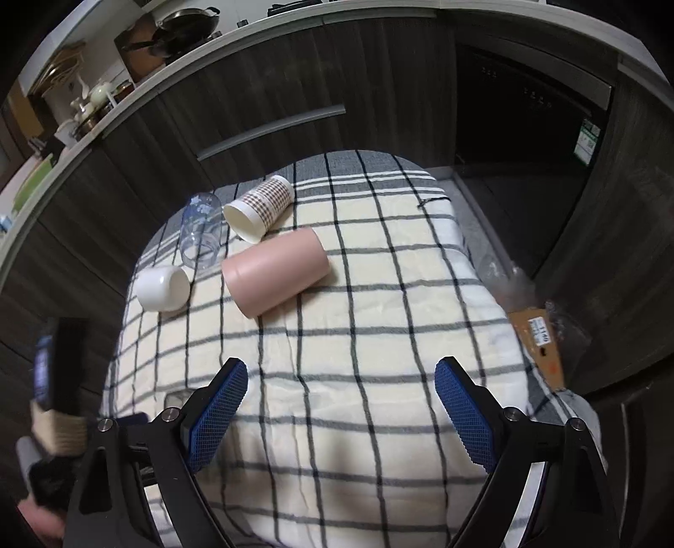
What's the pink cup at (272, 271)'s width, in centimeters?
6.6 centimeters
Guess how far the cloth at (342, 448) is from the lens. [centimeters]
20.2 centimeters
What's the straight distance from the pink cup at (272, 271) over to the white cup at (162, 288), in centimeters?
17.0 centimeters
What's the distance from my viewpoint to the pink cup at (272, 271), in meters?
0.252 meters
